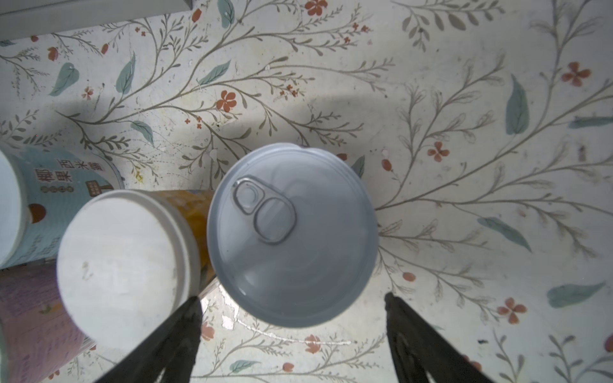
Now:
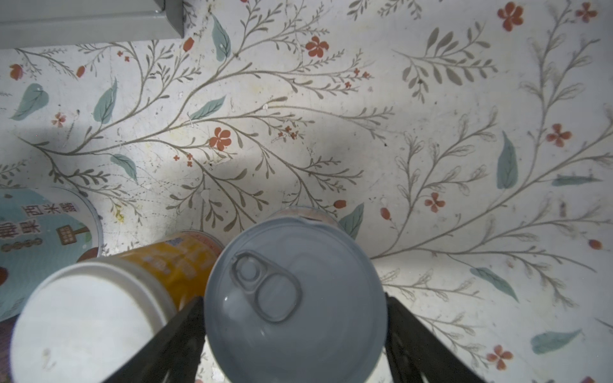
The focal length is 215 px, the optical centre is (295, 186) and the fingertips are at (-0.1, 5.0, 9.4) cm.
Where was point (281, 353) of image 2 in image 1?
[278, 271]
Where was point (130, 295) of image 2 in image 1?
[154, 216]
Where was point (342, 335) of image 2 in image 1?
[335, 254]
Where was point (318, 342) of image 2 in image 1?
[312, 261]
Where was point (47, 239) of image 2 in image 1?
[77, 189]
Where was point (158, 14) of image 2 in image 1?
out of view
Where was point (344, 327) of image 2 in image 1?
[337, 247]
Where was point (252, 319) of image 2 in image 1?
[251, 241]
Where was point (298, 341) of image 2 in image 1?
[294, 260]
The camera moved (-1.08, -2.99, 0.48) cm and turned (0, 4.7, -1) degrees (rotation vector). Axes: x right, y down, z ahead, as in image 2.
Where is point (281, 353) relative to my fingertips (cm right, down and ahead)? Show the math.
Match in image 1: (278, 271)
Lens distortion: small
Corrected for the turn = (278, 271) rotated by (0, -4.7, 1) degrees = (259, 271)
Shift in y = 271 − 353 = -82 px
Pixels from centre = 271 − 186 = 85 px
Depth = (focal length × move down − pixels from centre × move ahead) ÷ shift = (215 × (-2.99) − 85 × 0.48) ÷ (-82) = (-642.85 − 40.8) ÷ (-82) = -683.65 ÷ (-82) = 8.3 cm
Right of the camera ≈ -0.5 cm
Down from the camera ≈ 6.1 cm
From the fingertips = (right, down, depth) − fingertips = (-0.5, 6.1, 8.3) − (-0.1, 5.0, 9.4) = (-0.4, 1.1, -1.1) cm
If I closed now, would that point be between the fingertips? yes
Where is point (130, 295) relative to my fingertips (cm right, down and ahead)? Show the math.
Match in image 1: (154, 216)
Lens distortion: small
Corrected for the turn = (154, 216) rotated by (0, -4.7, 1) degrees = (127, 215)
Shift in y = 215 − 295 = -80 px
Pixels from centre = 215 − 186 = 29 px
Depth = (focal length × move down − pixels from centre × move ahead) ÷ shift = (215 × (-2.99) − 29 × 0.48) ÷ (-80) = (-642.85 − 13.92) ÷ (-80) = -656.77 ÷ (-80) = 8.2 cm
Right of the camera ≈ -6.3 cm
Down from the camera ≈ 3.9 cm
From the fingertips = (right, down, depth) − fingertips = (-6.3, 3.9, 8.2) − (-0.1, 5.0, 9.4) = (-6.2, -1.1, -1.2) cm
If I closed now, would that point be between the fingertips? no
